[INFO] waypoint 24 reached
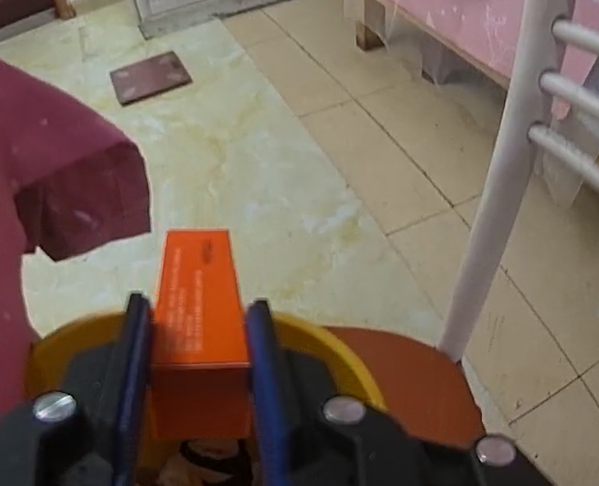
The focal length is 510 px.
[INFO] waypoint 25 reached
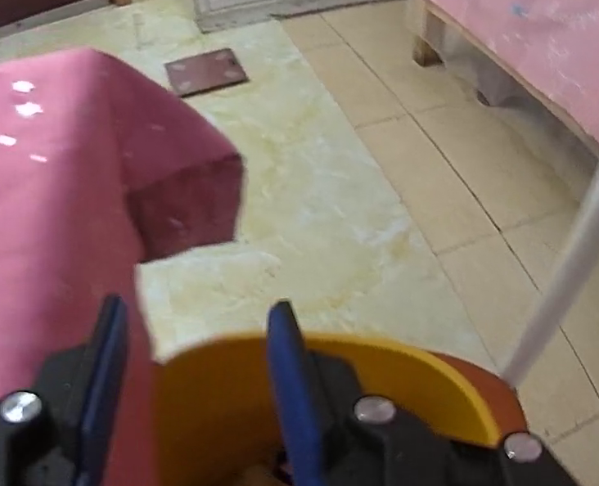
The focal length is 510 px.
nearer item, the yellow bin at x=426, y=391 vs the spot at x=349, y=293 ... the yellow bin at x=426, y=391
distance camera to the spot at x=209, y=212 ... 46 cm
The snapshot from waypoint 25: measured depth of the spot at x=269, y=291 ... 108 cm
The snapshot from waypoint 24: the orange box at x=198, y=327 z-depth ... 12 cm
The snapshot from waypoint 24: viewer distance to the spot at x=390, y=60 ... 157 cm
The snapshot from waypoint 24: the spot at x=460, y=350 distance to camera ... 48 cm
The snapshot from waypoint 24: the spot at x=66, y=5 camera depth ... 209 cm
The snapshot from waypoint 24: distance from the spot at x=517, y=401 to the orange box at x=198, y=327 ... 88 cm
